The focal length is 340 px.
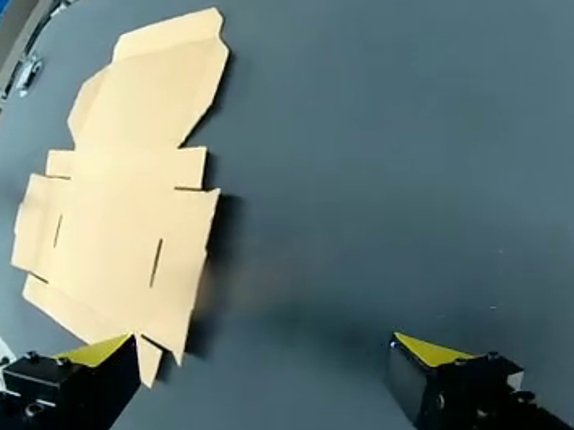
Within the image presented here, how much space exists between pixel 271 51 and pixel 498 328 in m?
0.298

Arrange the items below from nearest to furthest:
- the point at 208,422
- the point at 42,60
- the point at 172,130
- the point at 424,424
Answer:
the point at 424,424
the point at 208,422
the point at 172,130
the point at 42,60

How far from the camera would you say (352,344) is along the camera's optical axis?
217mm

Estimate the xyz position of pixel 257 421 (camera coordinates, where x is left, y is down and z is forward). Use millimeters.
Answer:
(21, 157, 227)

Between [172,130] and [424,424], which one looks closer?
[424,424]

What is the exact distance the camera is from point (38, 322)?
0.356 metres

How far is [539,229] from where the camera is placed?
0.185 metres

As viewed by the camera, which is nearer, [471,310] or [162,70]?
[471,310]

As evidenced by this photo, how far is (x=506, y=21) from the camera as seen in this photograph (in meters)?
0.218

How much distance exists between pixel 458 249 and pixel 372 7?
0.742ft

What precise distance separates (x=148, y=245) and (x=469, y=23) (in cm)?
35.5

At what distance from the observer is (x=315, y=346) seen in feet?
0.741

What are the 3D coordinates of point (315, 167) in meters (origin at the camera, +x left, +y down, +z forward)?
(-0.021, -0.035, 0.256)

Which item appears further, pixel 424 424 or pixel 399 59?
pixel 399 59

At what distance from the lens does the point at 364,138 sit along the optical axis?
0.246 metres

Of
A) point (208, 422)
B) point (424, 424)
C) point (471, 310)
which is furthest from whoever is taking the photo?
point (208, 422)

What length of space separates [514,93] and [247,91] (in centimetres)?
23.0

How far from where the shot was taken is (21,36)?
1.286 metres

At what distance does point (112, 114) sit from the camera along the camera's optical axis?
1.224ft

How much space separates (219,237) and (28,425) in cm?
22.9

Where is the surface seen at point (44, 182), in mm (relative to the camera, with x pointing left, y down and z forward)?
(349, -49, 403)

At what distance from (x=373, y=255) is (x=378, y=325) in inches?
1.86

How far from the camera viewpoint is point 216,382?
0.807ft
